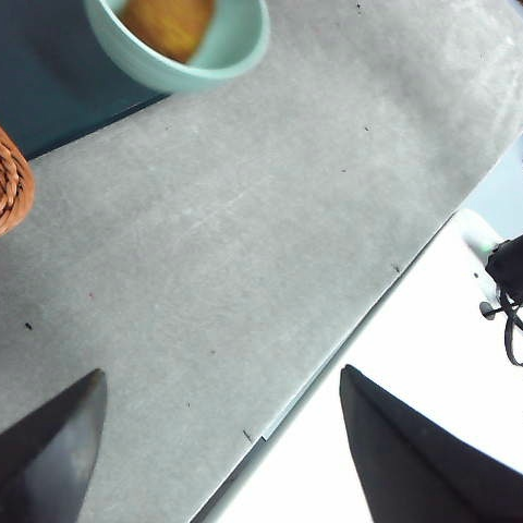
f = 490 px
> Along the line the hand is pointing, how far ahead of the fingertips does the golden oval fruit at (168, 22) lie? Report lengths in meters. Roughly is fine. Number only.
0.31
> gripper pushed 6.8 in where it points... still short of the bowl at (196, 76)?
Yes.
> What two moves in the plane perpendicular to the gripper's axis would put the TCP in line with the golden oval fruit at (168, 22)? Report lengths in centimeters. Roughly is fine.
4 to the left and 11 up
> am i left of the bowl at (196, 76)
No.
